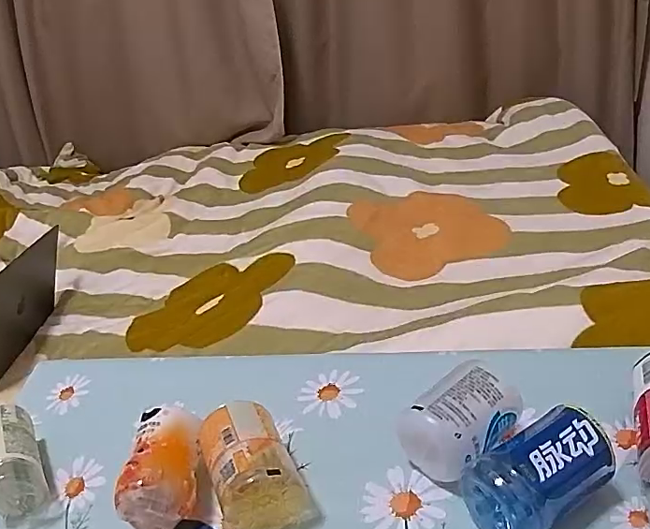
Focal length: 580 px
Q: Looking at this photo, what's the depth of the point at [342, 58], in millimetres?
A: 1569 mm.
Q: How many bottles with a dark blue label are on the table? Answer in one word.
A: One
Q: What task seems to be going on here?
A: Picking up or sorting bottles
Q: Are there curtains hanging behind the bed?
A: Yes, brown curtains.
